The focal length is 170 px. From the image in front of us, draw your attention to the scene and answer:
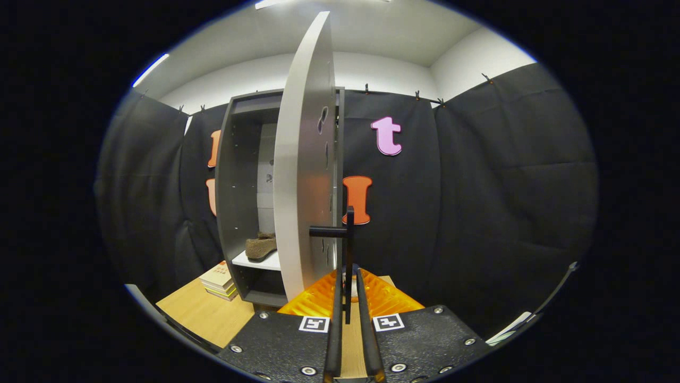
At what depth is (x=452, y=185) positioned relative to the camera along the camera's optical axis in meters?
0.915

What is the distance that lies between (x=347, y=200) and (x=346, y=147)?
33.5 centimetres

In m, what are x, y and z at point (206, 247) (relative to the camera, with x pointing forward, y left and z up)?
(0.890, 0.969, -0.396)

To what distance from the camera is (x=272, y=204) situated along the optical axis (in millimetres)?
713

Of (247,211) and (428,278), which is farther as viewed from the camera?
(428,278)

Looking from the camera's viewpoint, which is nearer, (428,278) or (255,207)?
(255,207)

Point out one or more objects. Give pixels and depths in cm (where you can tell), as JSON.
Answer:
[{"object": "wooden table", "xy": [204, 314]}, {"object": "black bar handle", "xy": [349, 233]}, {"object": "white shelf", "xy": [268, 264], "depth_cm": 45.4}, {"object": "grey shoe cabinet", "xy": [236, 175], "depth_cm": 52.3}]

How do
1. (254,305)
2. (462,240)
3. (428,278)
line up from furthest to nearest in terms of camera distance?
(428,278), (462,240), (254,305)

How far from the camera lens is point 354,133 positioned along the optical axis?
3.019 feet

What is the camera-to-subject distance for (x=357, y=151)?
3.029ft

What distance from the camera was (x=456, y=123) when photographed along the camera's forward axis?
33.49 inches

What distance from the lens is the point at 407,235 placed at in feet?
3.084

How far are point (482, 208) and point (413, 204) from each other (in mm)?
417

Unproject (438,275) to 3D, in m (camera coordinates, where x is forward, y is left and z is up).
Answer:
(0.937, -0.625, -0.589)

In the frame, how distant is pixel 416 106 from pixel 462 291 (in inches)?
55.81

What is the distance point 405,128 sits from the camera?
3.065ft

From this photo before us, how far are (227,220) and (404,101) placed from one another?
1.212 metres

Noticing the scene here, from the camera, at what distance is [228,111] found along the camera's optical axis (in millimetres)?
403
